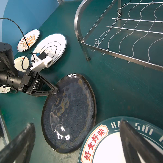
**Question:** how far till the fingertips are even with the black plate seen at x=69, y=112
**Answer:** 13.5 cm in the pointing direction.

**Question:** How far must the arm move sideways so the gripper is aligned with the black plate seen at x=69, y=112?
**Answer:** Estimate: 1.6 cm to the left.

